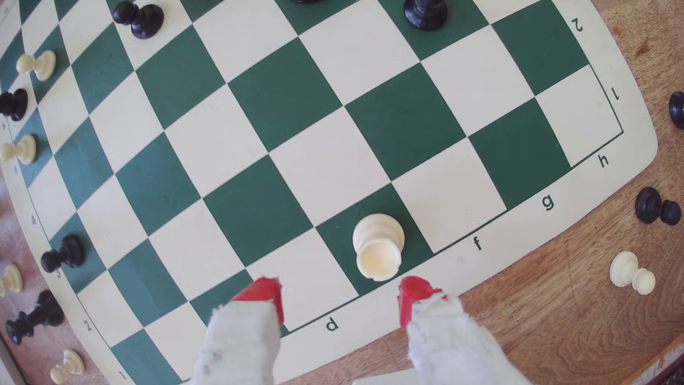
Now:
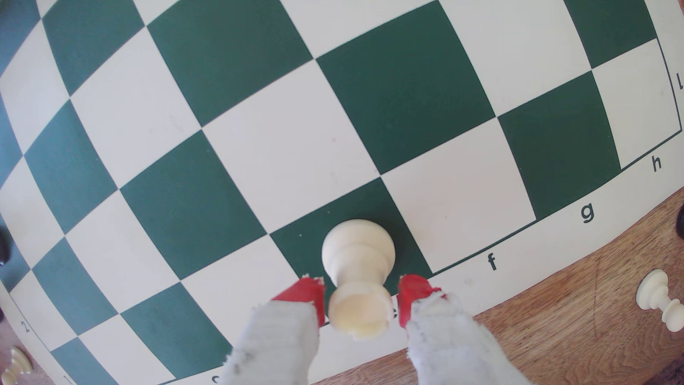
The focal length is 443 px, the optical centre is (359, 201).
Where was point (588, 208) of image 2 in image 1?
[547, 198]
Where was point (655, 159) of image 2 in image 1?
[601, 157]
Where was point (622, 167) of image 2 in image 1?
[572, 165]
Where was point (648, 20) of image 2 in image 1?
[580, 51]
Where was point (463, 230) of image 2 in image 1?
[452, 219]
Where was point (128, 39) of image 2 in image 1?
[213, 92]
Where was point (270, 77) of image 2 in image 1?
[315, 117]
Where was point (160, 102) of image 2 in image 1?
[237, 135]
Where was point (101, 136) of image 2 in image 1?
[190, 159]
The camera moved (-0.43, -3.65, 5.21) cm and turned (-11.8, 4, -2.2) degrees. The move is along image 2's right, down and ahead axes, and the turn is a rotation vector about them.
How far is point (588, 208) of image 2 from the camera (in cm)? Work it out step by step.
In image 1: (547, 198)
Lens distortion: too large to triangulate
Depth ≈ 12.4 cm
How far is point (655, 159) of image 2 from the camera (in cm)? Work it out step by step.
In image 1: (601, 157)
Lens distortion: too large to triangulate
Depth ≈ 11.9 cm
